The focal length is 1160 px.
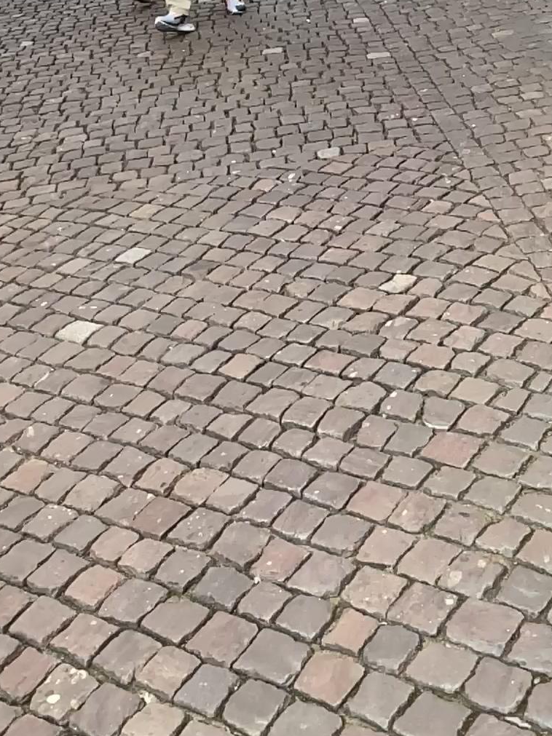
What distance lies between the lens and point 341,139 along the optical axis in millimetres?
4468

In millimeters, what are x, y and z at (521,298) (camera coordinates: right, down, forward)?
(658, -186, 3094)

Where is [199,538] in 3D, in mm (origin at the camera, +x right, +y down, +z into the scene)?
(-156, 345, 2442)

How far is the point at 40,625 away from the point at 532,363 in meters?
1.28

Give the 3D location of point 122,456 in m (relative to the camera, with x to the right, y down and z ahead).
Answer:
(-0.36, 0.20, 2.77)

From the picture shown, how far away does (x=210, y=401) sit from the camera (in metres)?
2.91

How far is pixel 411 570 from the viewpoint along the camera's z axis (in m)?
2.23

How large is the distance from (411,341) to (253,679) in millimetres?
1161

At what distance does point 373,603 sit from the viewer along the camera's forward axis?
2.18 m

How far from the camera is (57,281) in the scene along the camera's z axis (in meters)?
3.71

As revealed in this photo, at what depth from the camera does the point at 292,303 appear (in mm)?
3285

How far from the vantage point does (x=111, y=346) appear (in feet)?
10.7

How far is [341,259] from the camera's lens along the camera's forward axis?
349 centimetres

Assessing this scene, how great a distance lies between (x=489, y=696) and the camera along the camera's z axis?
1.93 m
